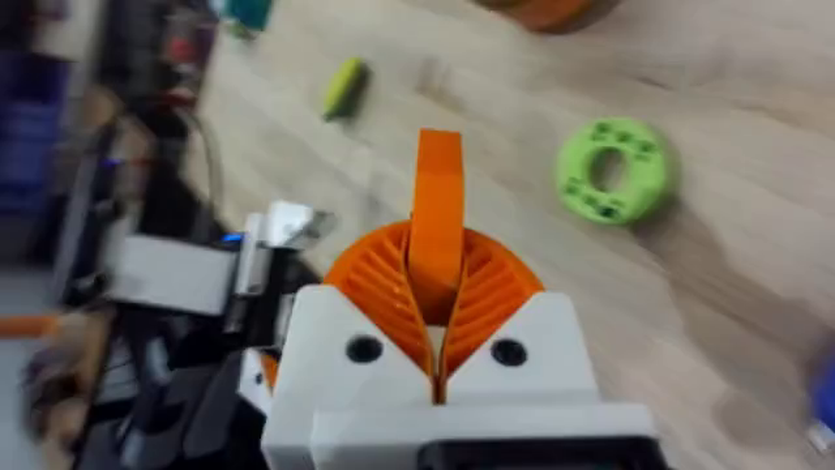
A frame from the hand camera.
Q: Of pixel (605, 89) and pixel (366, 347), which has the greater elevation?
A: Pixel (366, 347) is higher.
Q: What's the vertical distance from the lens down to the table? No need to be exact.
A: It's 40 centimeters up.
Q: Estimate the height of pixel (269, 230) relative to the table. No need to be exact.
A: It's 18 centimeters up.
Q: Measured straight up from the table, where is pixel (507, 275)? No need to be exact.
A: Its height is 30 centimeters.
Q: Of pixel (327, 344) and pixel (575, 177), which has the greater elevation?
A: It's pixel (327, 344).
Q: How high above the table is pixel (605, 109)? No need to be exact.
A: It's 0 centimeters up.
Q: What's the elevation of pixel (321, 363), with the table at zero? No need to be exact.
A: Its height is 35 centimeters.
